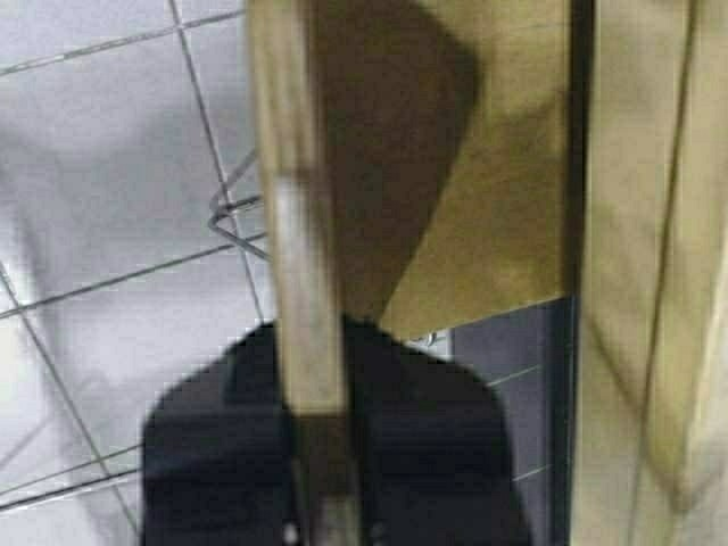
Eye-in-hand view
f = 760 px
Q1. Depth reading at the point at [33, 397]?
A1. 87 centimetres, roughly.

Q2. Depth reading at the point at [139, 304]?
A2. 88 centimetres, roughly.

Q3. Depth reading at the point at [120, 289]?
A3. 87 centimetres, roughly.

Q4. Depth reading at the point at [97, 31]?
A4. 72 centimetres, roughly.

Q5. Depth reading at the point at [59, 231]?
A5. 79 centimetres, roughly.

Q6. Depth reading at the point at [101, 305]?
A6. 86 centimetres, roughly.

